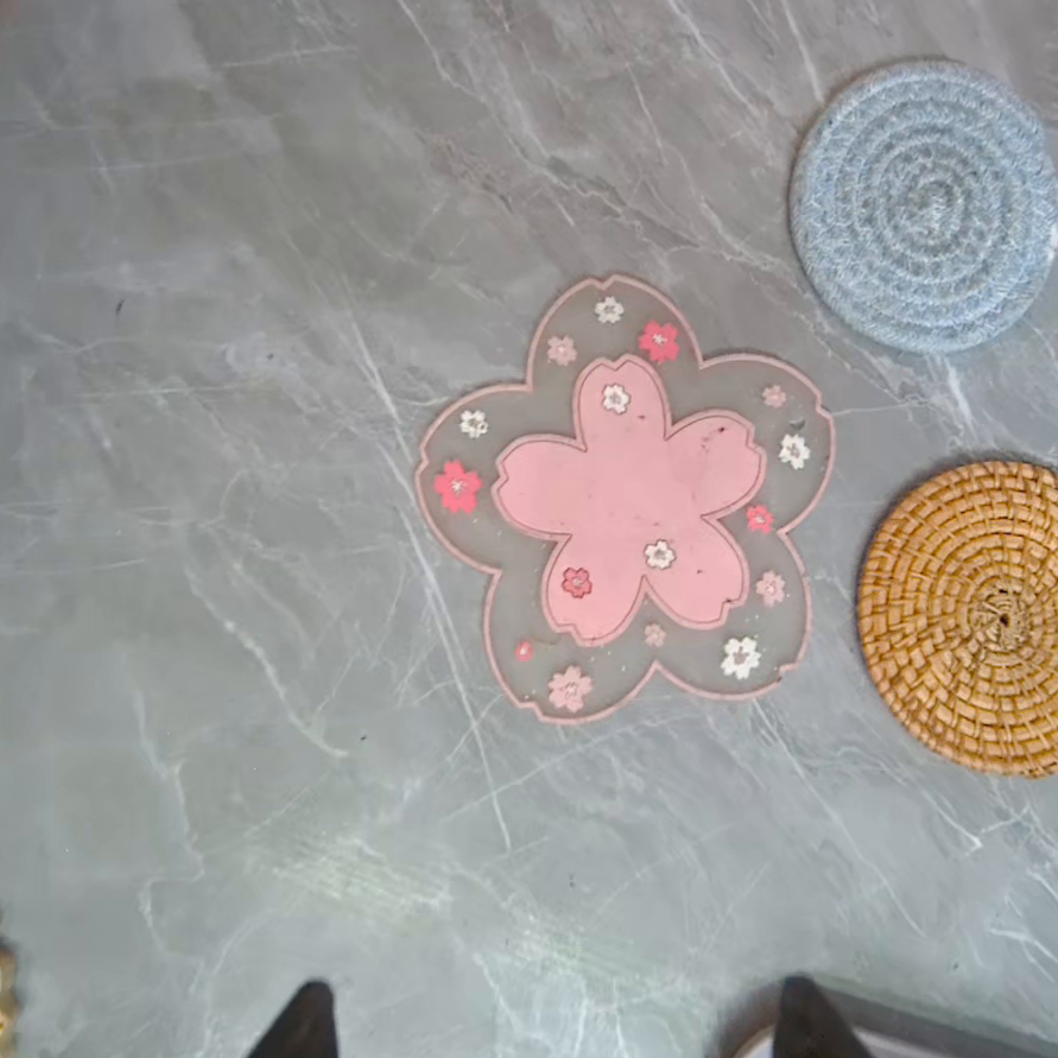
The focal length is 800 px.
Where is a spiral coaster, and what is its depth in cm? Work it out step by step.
Pixel: (922, 177)
Opposite edges: (885, 69), (965, 347)
Apparent size = √((965 − 885)² + (347 − 69)²) = 289 px
Physical size ≈ 10.5 cm
Distance = focal length × physical size / apparent size = 800 × 10.5 / 289 = 29.1 cm
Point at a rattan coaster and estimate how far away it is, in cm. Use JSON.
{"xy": [1001, 607], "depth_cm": 29.1}
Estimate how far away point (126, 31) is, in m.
0.30
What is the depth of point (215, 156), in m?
0.30
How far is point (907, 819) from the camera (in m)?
0.29
